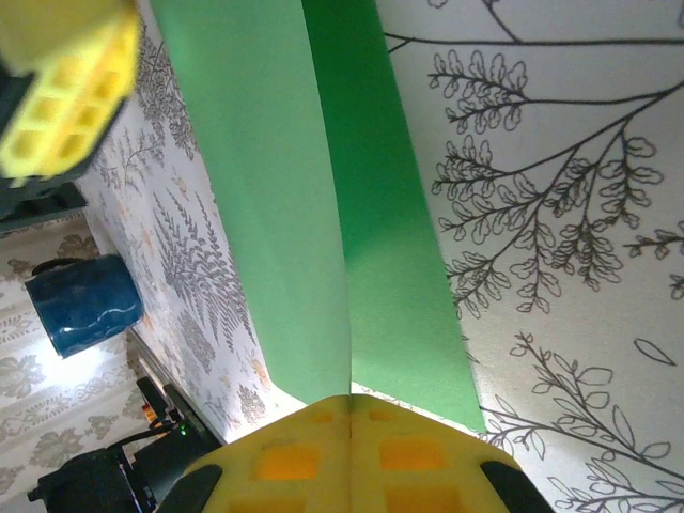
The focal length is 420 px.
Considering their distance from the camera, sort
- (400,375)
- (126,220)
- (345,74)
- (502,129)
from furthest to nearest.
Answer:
1. (126,220)
2. (400,375)
3. (345,74)
4. (502,129)

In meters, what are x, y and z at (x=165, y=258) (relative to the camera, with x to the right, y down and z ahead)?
(-0.124, 0.001, 0.287)

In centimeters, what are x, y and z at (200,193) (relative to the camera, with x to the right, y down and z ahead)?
(-6.5, -2.8, 18.8)

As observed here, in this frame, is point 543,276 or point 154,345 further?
point 154,345

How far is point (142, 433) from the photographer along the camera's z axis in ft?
1.422

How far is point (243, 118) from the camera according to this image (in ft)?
0.438

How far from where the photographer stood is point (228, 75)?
13.1 cm

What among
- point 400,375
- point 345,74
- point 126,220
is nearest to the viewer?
point 345,74

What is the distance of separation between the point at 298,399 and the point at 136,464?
323 millimetres

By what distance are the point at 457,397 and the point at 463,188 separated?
0.176 feet

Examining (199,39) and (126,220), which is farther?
(126,220)

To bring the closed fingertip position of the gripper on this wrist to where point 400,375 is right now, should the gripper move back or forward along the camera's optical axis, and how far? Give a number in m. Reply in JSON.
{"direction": "forward", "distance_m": 0.026}

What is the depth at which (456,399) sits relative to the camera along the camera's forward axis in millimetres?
104

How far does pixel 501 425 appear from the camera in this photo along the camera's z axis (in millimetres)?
95

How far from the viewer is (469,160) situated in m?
0.076

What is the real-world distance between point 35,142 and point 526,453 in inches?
5.92

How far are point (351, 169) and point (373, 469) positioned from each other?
0.218 ft

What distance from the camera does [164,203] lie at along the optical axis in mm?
239

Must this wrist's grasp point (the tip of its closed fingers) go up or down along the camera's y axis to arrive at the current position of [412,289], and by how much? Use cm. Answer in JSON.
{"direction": "up", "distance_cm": 2.8}

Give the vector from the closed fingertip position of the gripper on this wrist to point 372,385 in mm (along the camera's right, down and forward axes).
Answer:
(8, 6, 40)

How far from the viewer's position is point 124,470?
406mm

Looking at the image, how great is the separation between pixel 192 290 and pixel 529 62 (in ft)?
0.789

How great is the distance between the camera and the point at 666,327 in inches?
2.40

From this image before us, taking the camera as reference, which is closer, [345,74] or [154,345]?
[345,74]

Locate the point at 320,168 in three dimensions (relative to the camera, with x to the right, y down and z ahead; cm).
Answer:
(-0.7, -2.3, 11.2)

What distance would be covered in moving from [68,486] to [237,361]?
0.850 ft

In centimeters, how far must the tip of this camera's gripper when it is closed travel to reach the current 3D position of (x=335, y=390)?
6.4
